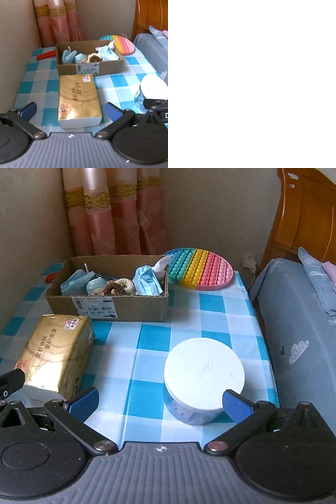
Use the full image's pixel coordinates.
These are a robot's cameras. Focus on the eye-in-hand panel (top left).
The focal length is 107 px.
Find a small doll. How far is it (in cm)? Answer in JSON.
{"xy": [80, 57], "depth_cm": 37.3}
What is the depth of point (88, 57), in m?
0.40
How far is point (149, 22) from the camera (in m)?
0.81
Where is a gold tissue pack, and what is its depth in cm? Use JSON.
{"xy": [79, 96], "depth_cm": 24.5}
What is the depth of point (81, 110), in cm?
22.0
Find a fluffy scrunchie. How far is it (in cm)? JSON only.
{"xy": [94, 59], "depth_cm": 37.9}
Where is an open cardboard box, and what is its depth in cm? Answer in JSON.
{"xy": [108, 69], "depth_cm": 34.8}
